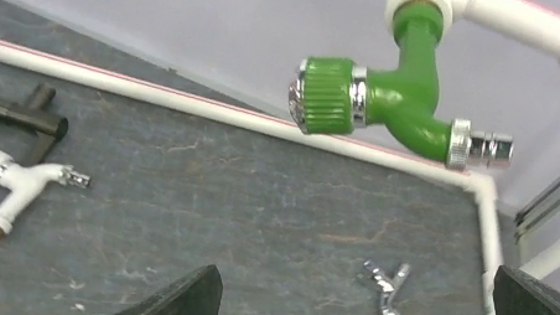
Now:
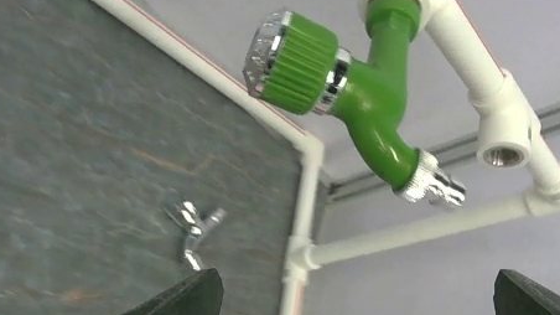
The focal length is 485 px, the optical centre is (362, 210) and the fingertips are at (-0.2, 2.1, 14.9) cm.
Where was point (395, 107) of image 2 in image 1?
[424, 95]
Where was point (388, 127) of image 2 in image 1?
[418, 114]
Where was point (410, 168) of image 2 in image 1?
[446, 138]
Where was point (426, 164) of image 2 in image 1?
[458, 128]
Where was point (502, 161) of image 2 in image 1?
out of view
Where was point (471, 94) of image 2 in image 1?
[559, 61]
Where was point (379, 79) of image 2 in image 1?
[402, 78]
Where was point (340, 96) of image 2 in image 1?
[367, 104]
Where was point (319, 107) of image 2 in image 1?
[355, 120]
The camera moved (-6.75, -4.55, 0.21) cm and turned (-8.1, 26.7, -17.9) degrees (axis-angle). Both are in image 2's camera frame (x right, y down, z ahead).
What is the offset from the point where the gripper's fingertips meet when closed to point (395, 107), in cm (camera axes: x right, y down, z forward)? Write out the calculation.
In image 1: (424, 95)
Lens distortion: small
Corrected for the turn = (424, 95) rotated by (8.1, -26.7, 17.9) degrees = (240, 4)
Disparity in x = 240 − 395 = -155 px
Pixels from centre = 240 − 362 = -122 px
Depth = (focal length × move right − pixels from centre × move ahead) ÷ disparity = (485 × (-6.75) − (-122) × 0.21) ÷ (-155) = (-3273.75 − (-25.62)) ÷ (-155) = -3248.13 ÷ (-155) = 21.0 cm
Right of the camera = (x − centre x) × depth ÷ focal length = (395 − 362) × 21.0 ÷ 485 = 1.4 cm
Down from the camera = (y − centre y) × depth ÷ focal length = (107 − 210) × 21.0 ÷ 485 = -4.5 cm
Offset = (right, down, depth) − fingertips = (1.4, -4.5, 21.0) − (-0.2, 2.1, 14.9) = (1.6, -6.6, 6.1) cm
Between the fingers? no
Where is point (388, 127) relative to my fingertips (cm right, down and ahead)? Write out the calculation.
In image 1: (418, 114)
Lens distortion: small
Corrected for the turn = (418, 114) rotated by (8.1, -26.7, 17.9) degrees = (228, 21)
Disparity in x = 228 − 388 = -160 px
Pixels from centre = 228 − 362 = -134 px
Depth = (focal length × move right − pixels from centre × move ahead) ÷ disparity = (485 × (-6.75) − (-134) × 0.21) ÷ (-160) = (-3273.75 − (-28.14)) ÷ (-160) = -3245.61 ÷ (-160) = 20.3 cm
Right of the camera = (x − centre x) × depth ÷ focal length = (388 − 362) × 20.3 ÷ 485 = 1.1 cm
Down from the camera = (y − centre y) × depth ÷ focal length = (127 − 210) × 20.3 ÷ 485 = -3.5 cm
Offset = (right, down, depth) − fingertips = (1.1, -3.5, 20.3) − (-0.2, 2.1, 14.9) = (1.3, -5.6, 5.4) cm
Between the fingers? no
